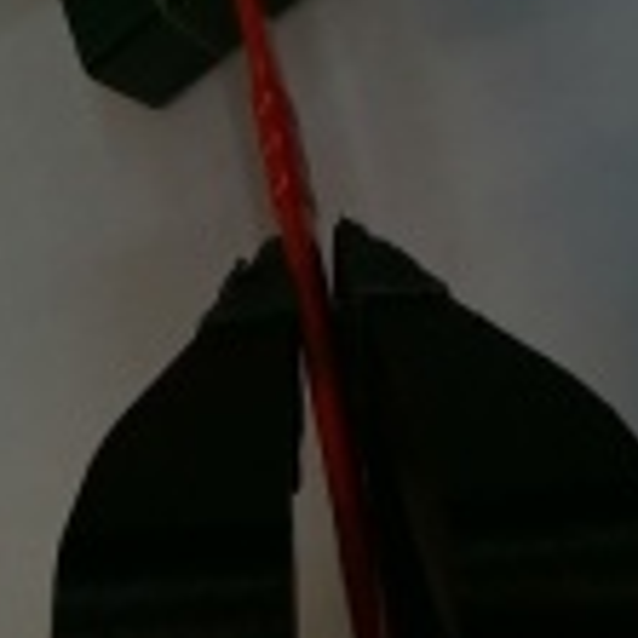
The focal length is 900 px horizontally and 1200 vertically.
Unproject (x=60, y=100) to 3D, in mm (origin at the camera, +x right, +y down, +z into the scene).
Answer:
(-74, -46, 250)

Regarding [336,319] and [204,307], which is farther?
[204,307]

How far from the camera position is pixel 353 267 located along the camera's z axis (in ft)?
0.39

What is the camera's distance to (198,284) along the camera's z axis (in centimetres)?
23.6

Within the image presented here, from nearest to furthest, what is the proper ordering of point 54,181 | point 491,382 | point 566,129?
point 491,382 < point 566,129 < point 54,181

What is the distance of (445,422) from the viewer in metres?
0.09

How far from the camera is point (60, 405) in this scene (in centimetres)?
24.6

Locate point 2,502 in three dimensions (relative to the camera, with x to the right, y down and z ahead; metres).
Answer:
(-0.087, 0.038, 0.251)

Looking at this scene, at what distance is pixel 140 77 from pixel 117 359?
0.06m

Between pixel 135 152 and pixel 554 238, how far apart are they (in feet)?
0.37

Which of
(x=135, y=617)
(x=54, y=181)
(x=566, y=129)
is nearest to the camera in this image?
(x=135, y=617)

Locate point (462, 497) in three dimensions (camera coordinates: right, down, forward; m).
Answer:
(0.012, 0.011, 0.079)

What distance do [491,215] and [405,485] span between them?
131mm

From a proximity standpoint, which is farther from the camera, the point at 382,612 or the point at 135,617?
the point at 382,612

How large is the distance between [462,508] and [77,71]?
0.653ft

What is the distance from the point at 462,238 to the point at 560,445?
0.445ft

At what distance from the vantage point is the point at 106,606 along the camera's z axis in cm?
7.3

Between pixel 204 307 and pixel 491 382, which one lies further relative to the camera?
pixel 204 307

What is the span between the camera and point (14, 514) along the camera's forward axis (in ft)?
0.82

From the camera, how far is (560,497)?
78 mm

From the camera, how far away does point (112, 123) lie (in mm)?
245

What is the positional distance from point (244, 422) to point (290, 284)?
29 millimetres

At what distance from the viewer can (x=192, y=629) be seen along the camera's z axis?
0.07m
